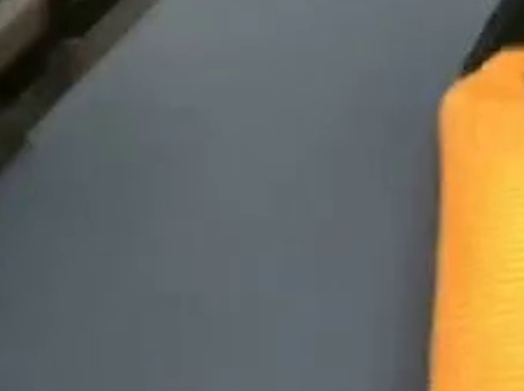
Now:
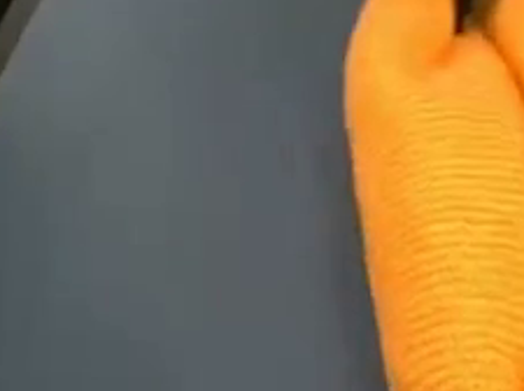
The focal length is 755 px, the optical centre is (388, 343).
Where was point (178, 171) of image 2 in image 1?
[323, 223]
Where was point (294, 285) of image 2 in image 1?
[399, 354]
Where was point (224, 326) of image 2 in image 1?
[337, 370]
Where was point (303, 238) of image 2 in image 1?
[412, 317]
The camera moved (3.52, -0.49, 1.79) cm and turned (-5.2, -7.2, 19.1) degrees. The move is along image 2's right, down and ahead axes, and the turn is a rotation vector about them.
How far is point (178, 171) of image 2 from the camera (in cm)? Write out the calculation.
Same point in image 1: (323, 223)
Lens distortion: small
Corrected for the turn = (323, 223) rotated by (5.2, 7.2, -19.1) degrees = (369, 166)
Disparity in x = 369 - 178 = 191 px
Pixels from centre = 369 - 388 = -19 px
Depth = (focal length · move right - pixels from centre · move ahead) / disparity = (755 · 3.52 - (-19) · 1.79) / 191 = (2657.6 - (-34.01)) / 191 = 2691.61 / 191 = 14.1 cm
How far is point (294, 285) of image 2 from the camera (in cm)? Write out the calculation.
Same point in image 1: (399, 354)
Lens distortion: small
Corrected for the turn = (399, 354) rotated by (5.2, 7.2, -19.1) degrees = (485, 266)
Disparity in x = 485 - 294 = 191 px
Pixels from centre = 485 - 388 = 97 px
Depth = (focal length · move right - pixels from centre · move ahead) / disparity = (755 · 3.52 - 97 · 1.79) / 191 = (2657.6 - 173.63) / 191 = 2483.97 / 191 = 13.0 cm
